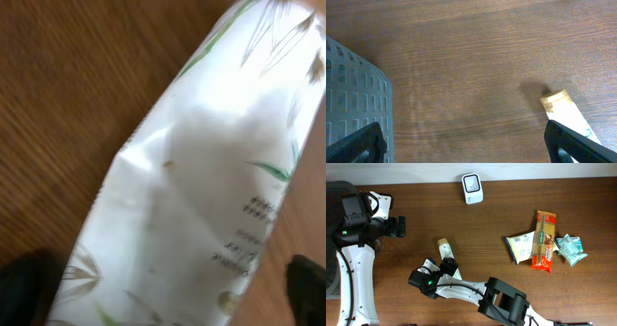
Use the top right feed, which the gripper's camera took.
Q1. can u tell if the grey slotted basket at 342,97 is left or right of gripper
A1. left

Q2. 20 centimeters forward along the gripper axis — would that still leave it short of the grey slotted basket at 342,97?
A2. no

